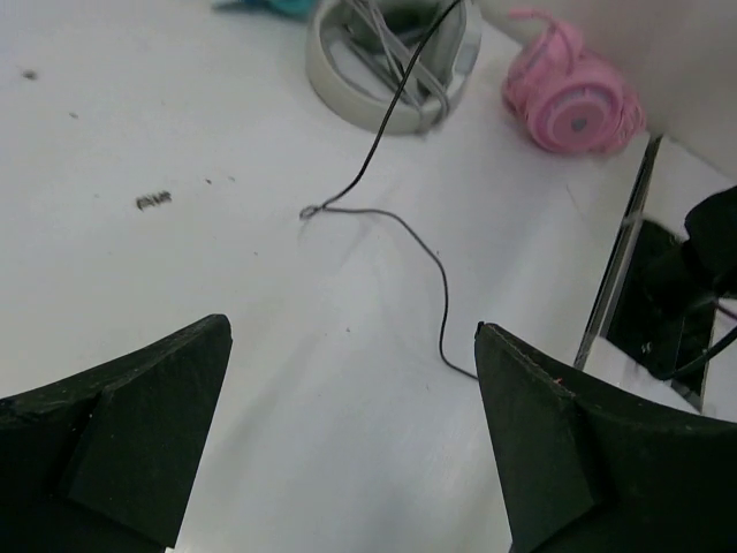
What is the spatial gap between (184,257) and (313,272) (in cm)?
10.4

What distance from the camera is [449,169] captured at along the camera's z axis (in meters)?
0.49

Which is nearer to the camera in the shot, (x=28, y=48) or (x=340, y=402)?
(x=340, y=402)

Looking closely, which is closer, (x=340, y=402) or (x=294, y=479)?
(x=294, y=479)

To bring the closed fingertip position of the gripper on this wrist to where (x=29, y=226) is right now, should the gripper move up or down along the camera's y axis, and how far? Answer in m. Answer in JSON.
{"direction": "up", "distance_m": 0.057}

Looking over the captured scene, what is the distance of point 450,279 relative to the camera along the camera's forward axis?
16.73 inches

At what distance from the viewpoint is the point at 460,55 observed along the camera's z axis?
473 mm

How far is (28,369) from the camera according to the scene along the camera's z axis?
29.2 centimetres

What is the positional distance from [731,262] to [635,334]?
107 mm

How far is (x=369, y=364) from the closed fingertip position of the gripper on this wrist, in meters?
0.22

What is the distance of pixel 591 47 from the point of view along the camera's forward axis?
0.63 metres

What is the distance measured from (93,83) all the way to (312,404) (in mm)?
354

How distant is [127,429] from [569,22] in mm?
736

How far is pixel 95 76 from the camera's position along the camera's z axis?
1.367ft

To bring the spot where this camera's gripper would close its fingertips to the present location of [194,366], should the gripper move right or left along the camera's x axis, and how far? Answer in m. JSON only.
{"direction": "left", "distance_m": 0.041}

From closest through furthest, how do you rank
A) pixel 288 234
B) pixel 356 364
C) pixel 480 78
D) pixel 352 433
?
pixel 352 433 < pixel 356 364 < pixel 288 234 < pixel 480 78

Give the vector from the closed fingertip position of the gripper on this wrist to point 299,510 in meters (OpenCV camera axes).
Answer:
(-0.040, 0.137, 0.150)

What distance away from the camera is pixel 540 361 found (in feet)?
0.35

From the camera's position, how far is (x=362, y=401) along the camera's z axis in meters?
0.35

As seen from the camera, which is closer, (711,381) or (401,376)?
(401,376)

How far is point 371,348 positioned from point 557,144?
1.159 ft

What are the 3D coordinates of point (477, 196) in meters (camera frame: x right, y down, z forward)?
(0.117, -0.091, 0.487)

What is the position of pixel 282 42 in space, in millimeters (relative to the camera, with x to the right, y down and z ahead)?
(-98, -272, 513)

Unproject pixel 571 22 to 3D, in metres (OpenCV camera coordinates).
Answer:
(0.282, -0.357, 0.620)

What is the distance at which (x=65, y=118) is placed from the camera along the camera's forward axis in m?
0.39

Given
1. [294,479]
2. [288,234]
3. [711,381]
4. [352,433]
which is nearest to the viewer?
[294,479]

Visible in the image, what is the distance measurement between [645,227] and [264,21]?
1.672ft
